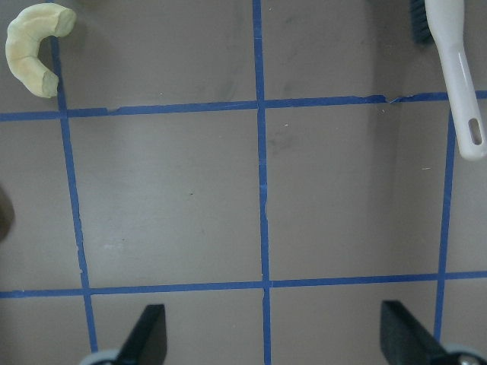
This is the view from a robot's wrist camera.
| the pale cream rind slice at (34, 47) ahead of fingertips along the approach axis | 26.3 centimetres |
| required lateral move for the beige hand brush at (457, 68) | right |
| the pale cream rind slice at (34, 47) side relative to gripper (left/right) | left |
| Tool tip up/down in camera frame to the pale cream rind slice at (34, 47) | up |
